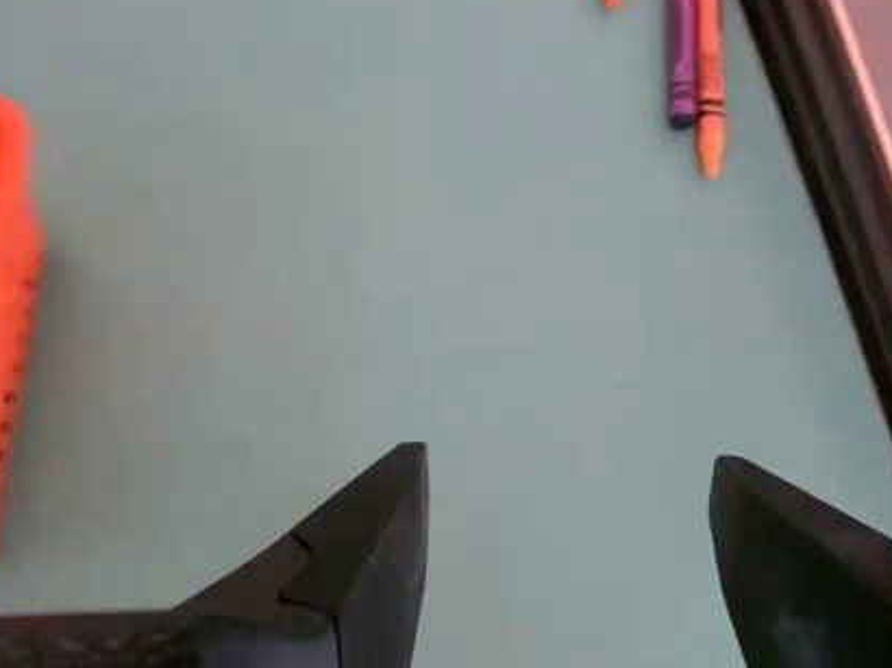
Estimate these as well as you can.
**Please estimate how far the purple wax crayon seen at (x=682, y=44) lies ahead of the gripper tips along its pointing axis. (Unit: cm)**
16.0 cm along the approach axis.

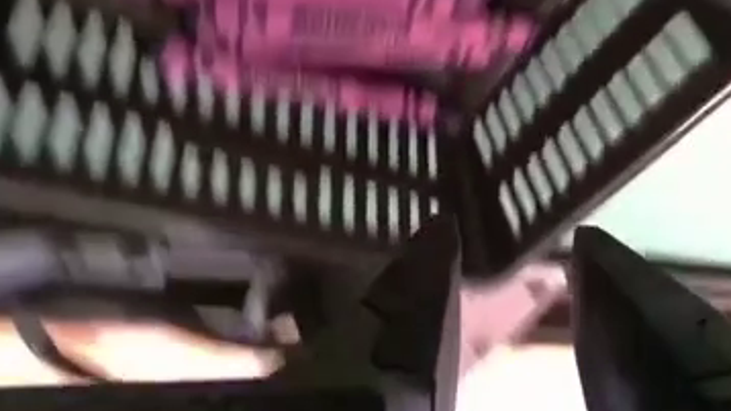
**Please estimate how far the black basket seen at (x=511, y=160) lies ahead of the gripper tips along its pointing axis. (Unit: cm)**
7.1 cm along the approach axis.

